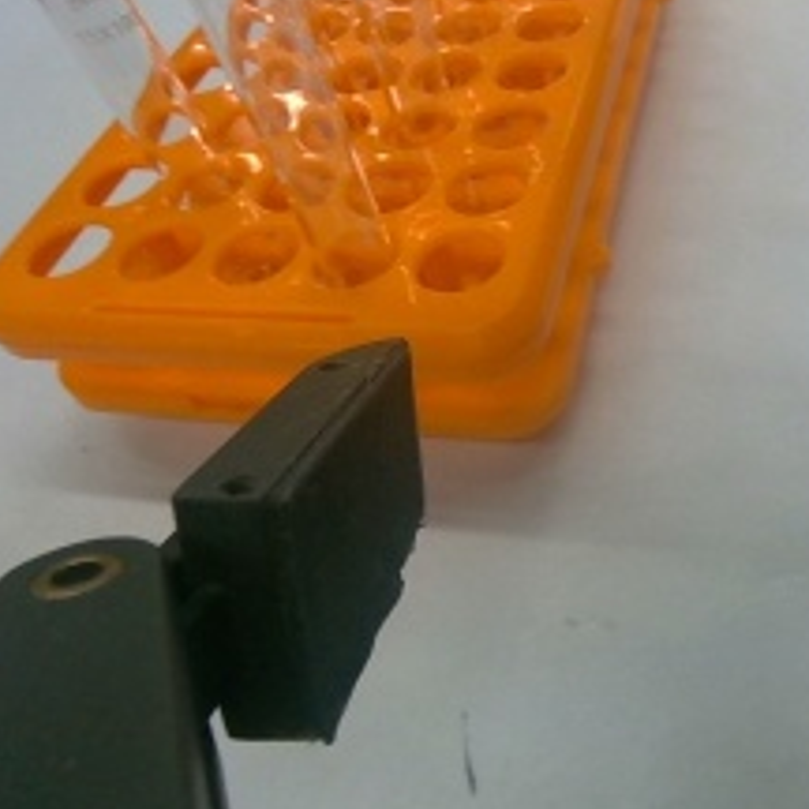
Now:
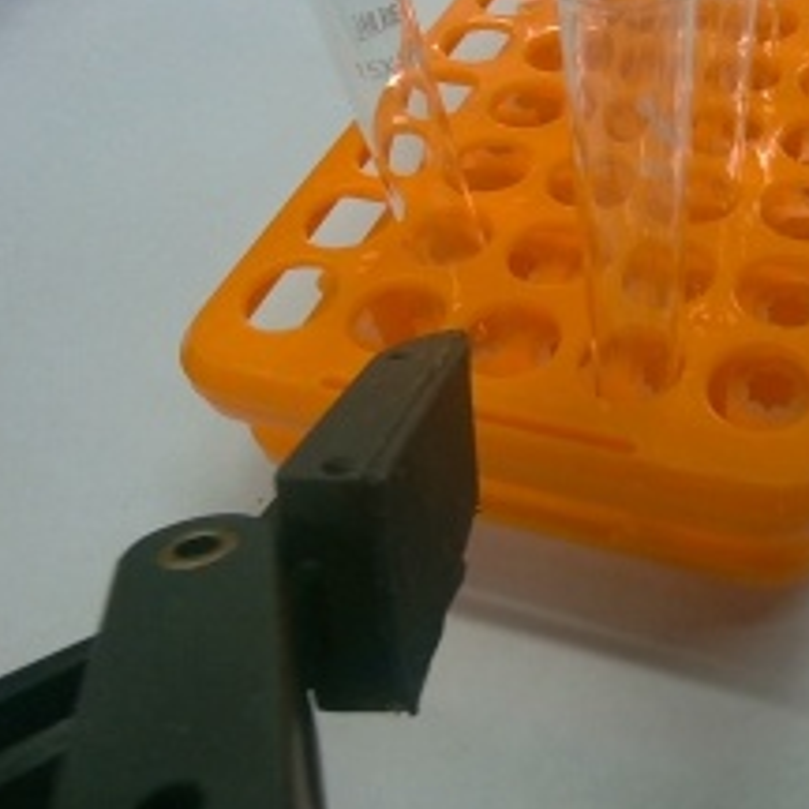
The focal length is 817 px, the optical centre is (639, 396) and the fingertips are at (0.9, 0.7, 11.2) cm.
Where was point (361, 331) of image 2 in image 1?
[132, 268]
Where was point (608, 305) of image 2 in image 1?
[333, 219]
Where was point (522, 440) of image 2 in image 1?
[260, 327]
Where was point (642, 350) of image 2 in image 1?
[359, 246]
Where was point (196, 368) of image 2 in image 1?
out of view
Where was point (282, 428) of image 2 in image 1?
[74, 358]
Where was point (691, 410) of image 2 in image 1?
[402, 285]
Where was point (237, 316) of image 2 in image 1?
[25, 270]
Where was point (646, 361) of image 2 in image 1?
[362, 255]
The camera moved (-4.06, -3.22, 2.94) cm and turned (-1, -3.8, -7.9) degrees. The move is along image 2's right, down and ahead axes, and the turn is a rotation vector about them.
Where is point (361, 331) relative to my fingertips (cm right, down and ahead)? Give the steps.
In image 1: (132, 268)
Lens distortion: small
Without the rotation = (132, 268) rotated by (1, 3.8, 7.9) degrees = (225, 196)
Disparity in x = 225 - 361 = -136 px
Pixels from centre = 225 - 639 = -414 px
Depth = (focal length * move right - pixels from centre * move ahead) / disparity = (817 * (-4.06) - (-414) * 2.94) / (-136) = (-3317.02 - (-1217.16)) / (-136) = -2099.86 / (-136) = 15.4 cm
Right of the camera = (x - centre x) * depth / focal length = (361 - 639) * 15.4 / 817 = -5.2 cm
Down from the camera = (y - centre y) * depth / focal length = (331 - 396) * 15.4 / 817 = -1.2 cm
From the fingertips = (right, down, depth) - fingertips = (-5.2, -1.2, 15.4) - (0.9, 0.7, 11.2) = (-6.1, -1.9, 4.2) cm
Between the fingers? no
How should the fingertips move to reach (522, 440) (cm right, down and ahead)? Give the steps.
In image 1: (260, 327)
Lens distortion: small
Without the rotation = (260, 327) rotated by (1, 3.8, 7.9) degrees = (337, 268)
Disparity in x = 337 - 522 = -185 px
Pixels from centre = 337 - 639 = -302 px
Depth = (focal length * move right - pixels from centre * move ahead) / disparity = (817 * (-4.06) - (-302) * 2.94) / (-185) = (-3317.02 - (-887.88)) / (-185) = -2429.14 / (-185) = 13.1 cm
Right of the camera = (x - centre x) * depth / focal length = (522 - 639) * 13.1 / 817 = -1.9 cm
Down from the camera = (y - centre y) * depth / focal length = (440 - 396) * 13.1 / 817 = 0.7 cm
From the fingertips = (right, down, depth) - fingertips = (-1.9, 0.7, 13.1) - (0.9, 0.7, 11.2) = (-2.8, 0.0, 1.9) cm
Between the fingers? no
